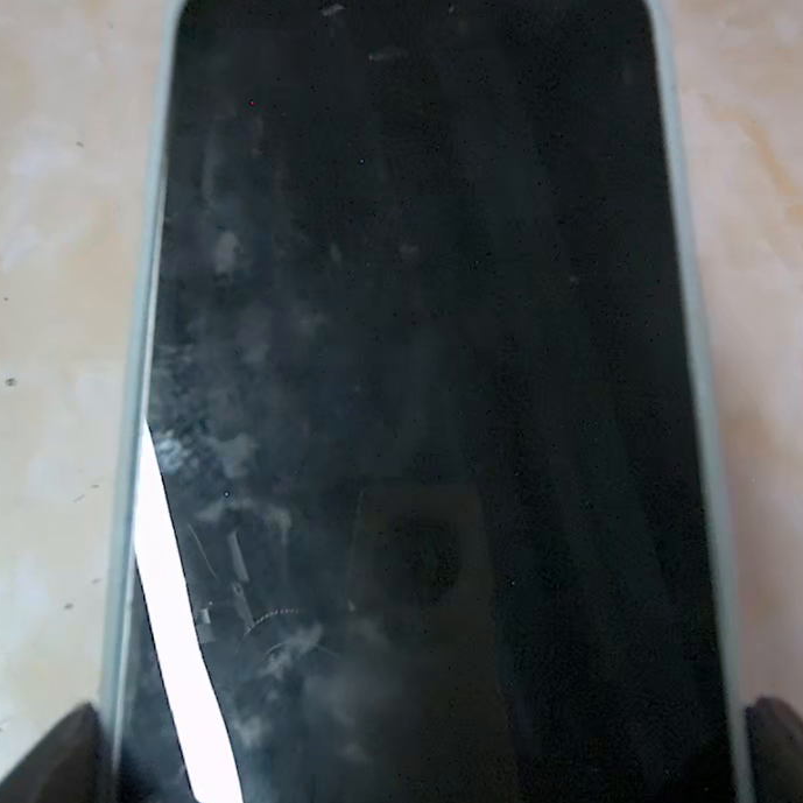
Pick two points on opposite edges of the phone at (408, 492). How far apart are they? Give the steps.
Real size ≈ 6.7 cm
Edges: (133, 492), (718, 492)
Apparent size = 718 − 133 = 585 px
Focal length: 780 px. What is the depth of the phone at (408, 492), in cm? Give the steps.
Distance from the camera = focal length × real size ÷ apparent size = 780 × 6.7 ÷ 585 = 8.9 cm
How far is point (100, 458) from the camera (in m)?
0.206
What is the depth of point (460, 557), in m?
0.088
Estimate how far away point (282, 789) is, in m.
0.080
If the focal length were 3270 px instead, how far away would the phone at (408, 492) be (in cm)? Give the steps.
Distance from the camera = focal length × real size ÷ apparent size = 3270 × 6.7 ÷ 585 = 37.5 cm
